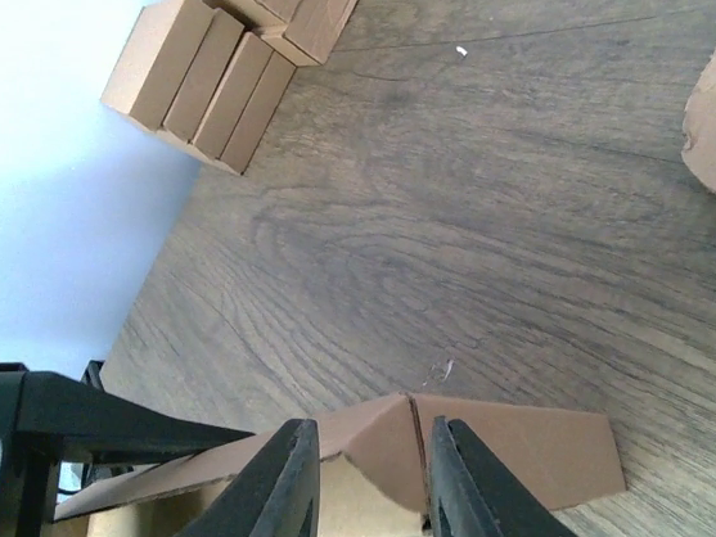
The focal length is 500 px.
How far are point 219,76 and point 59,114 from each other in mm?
247

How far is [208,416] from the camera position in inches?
17.37

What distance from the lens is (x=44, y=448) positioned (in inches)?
6.54

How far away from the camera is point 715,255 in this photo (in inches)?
7.98

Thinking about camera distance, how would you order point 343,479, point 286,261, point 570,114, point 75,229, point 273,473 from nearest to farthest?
point 273,473, point 343,479, point 570,114, point 286,261, point 75,229

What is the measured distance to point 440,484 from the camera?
0.088m

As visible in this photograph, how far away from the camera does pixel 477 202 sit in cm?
30.5

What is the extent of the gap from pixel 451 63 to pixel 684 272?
232 mm

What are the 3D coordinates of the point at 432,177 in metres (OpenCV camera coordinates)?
(0.051, -0.062, 0.340)

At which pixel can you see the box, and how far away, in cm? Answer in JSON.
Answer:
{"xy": [552, 454], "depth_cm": 16.4}

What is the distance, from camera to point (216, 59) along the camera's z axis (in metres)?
0.508

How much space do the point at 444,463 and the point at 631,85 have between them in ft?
0.822

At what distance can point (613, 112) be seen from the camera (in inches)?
10.20

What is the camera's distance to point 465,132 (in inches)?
13.11

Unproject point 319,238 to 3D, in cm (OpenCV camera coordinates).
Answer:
(-3.1, -2.5, 41.3)

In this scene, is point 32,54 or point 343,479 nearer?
point 343,479

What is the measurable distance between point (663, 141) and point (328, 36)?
14.51 inches

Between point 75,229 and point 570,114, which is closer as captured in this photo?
point 570,114
